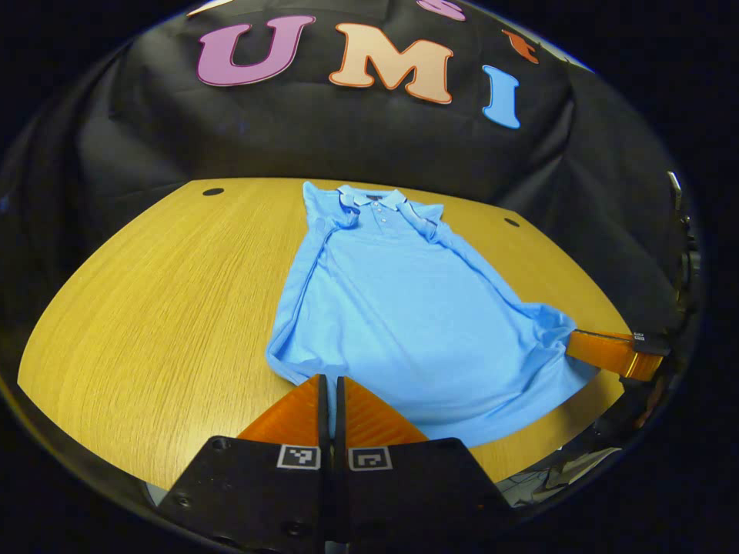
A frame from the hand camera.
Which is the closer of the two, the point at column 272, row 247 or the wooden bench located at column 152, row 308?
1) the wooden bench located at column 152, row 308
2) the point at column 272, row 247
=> 1
